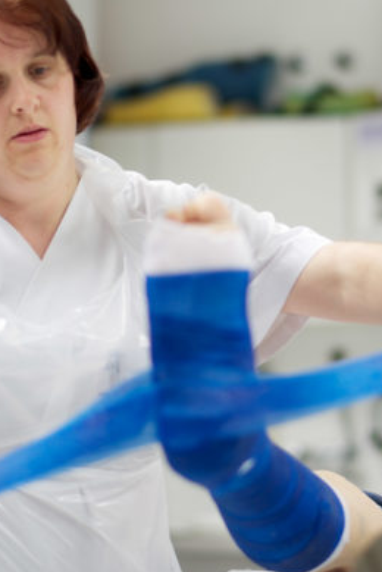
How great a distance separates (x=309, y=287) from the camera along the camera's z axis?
1470 millimetres

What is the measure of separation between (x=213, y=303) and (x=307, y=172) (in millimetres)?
3004

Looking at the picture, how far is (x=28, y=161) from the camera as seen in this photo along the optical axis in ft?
4.66

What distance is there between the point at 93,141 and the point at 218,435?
3237 mm

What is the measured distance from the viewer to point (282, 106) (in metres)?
4.16

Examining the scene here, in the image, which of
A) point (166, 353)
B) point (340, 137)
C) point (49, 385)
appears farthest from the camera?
point (340, 137)

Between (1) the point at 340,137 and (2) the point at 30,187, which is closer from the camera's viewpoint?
(2) the point at 30,187

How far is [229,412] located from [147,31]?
11.9 ft

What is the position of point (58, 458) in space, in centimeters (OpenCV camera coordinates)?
(-11, 15, 111)

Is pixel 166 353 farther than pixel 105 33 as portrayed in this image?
No

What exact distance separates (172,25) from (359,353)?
139 centimetres

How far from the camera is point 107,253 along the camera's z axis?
58.3 inches

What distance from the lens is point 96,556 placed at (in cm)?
146

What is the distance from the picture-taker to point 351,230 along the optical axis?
3.92 m

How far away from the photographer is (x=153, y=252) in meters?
1.00

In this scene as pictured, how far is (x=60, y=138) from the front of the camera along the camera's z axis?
1452mm

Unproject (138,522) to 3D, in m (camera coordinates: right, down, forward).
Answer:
(-0.06, 0.28, 1.50)

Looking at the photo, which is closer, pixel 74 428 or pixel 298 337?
pixel 74 428

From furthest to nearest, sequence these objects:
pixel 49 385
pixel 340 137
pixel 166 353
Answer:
pixel 340 137 > pixel 49 385 > pixel 166 353

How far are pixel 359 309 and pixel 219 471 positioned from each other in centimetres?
42

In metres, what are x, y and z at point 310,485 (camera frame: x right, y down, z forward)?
(0.11, 0.19, 1.21)

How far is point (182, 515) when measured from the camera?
12.8 ft

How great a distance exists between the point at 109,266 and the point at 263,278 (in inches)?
7.1
